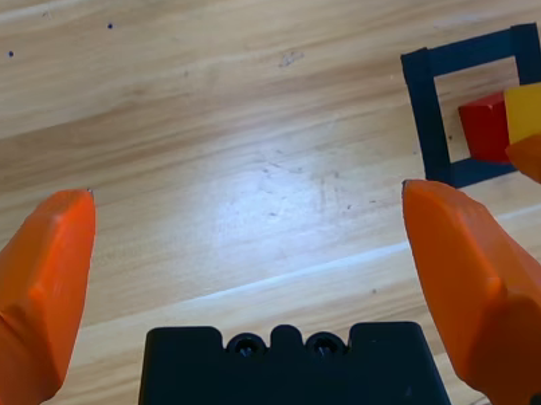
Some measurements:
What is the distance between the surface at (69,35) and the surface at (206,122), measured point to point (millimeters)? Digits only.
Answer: 107
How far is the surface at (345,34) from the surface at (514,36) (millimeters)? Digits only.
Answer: 124
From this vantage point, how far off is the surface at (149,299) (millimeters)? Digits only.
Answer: 365
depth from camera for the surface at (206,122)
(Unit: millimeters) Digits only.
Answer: 354
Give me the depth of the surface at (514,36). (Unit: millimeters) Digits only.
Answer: 385
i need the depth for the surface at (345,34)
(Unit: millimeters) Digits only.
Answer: 363
